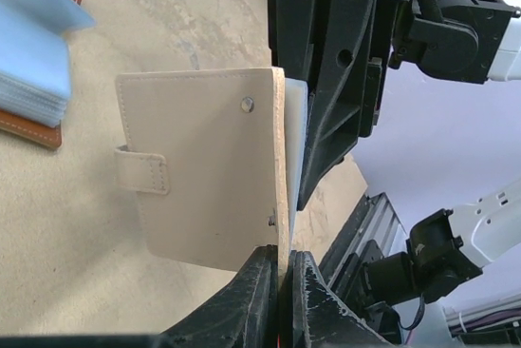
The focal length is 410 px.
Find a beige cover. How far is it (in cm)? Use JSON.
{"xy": [201, 161], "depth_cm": 16.7}
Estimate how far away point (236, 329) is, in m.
0.076
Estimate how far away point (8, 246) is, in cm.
20.9
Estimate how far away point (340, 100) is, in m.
0.247
